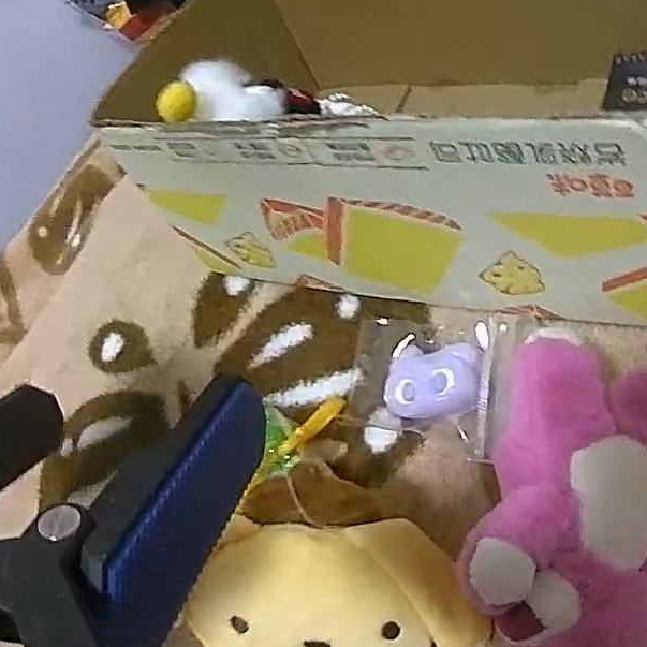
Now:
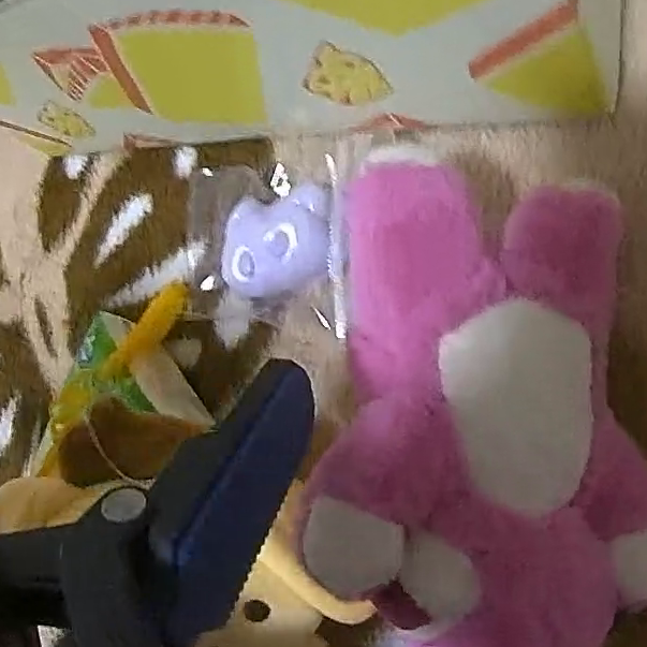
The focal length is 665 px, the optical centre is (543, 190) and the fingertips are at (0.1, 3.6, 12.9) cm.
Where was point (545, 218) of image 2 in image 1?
[642, 387]
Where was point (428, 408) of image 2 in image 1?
[561, 493]
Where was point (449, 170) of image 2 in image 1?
[586, 348]
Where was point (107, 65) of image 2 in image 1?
[325, 225]
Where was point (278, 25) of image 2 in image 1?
[482, 234]
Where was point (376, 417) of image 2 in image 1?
[525, 496]
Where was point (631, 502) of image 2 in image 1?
out of view
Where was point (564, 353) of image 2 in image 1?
out of view
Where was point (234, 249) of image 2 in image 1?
[398, 380]
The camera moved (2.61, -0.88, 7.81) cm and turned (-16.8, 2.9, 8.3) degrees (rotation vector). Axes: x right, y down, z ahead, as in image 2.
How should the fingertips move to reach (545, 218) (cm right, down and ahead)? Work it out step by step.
Same point in image 1: (642, 387)
Lens distortion: too large to triangulate
Depth ~ 14.7 cm
Right of the camera = (x - centre x) * depth / focal length = (545 - 543) * 14.7 / 665 = 0.0 cm
Down from the camera = (y - centre y) * depth / focal length = (218 - 190) * 14.7 / 665 = 0.6 cm
From the fingertips = (right, down, depth) - fingertips = (0.0, 0.6, 14.7) - (0.1, 3.6, 12.9) = (-0.1, -3.0, 1.8) cm
Between the fingers? no
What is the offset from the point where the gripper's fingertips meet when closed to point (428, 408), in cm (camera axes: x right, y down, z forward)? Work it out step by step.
Same point in image 1: (561, 493)
Lens distortion: too large to triangulate
Depth ~ 11.7 cm
Right of the camera ~ -2.1 cm
Down from the camera ~ 4.0 cm
From the fingertips = (right, down, depth) - fingertips = (-2.1, 4.0, 11.7) - (0.1, 3.6, 12.9) = (-2.2, 0.4, -1.2) cm
Between the fingers? maybe
